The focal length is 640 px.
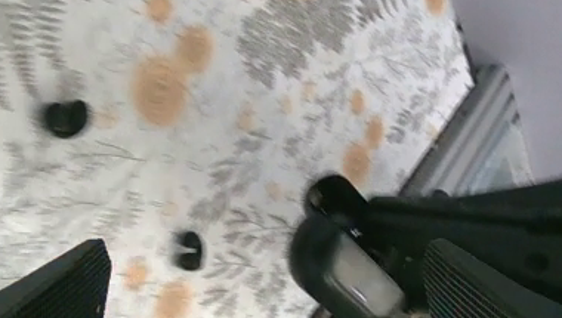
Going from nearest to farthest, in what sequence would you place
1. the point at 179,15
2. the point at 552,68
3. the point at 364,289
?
the point at 364,289, the point at 179,15, the point at 552,68

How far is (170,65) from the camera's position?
0.419 meters

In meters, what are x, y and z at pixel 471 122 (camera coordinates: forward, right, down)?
(0.724, 0.216, -0.042)

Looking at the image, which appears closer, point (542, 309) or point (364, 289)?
point (542, 309)

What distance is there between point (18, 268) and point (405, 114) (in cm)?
40.4

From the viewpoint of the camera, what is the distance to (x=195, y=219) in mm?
438

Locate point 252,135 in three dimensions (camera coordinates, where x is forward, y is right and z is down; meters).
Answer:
(0.476, -0.022, -0.018)

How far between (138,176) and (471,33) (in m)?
0.522

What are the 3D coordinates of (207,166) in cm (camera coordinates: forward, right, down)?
(44.6, -5.1, 0.5)

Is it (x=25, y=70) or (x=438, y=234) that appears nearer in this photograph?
(x=438, y=234)

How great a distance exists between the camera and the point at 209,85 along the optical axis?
17.46 inches

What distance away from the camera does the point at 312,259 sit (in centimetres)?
24.0

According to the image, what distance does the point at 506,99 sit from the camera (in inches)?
31.15

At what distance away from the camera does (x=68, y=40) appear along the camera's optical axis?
36.5cm

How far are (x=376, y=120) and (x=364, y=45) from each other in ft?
0.233

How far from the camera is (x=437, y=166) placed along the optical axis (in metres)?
0.672

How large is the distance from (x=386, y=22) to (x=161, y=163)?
0.285 meters

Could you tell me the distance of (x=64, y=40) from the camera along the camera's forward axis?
1.192ft

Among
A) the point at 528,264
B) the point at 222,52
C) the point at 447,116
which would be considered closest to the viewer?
the point at 528,264

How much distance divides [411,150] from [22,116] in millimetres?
400

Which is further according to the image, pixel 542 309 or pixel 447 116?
pixel 447 116

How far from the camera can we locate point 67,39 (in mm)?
364

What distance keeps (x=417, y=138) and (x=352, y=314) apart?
1.357 ft
